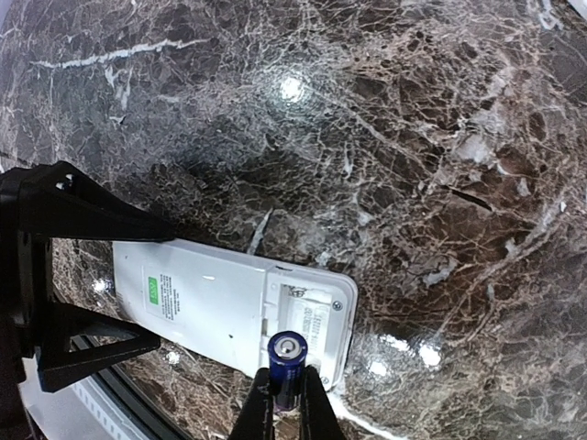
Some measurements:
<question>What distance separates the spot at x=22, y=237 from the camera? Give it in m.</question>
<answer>0.101</answer>
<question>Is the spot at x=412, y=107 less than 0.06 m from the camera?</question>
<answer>no</answer>
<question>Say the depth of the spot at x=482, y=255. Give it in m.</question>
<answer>0.104</answer>
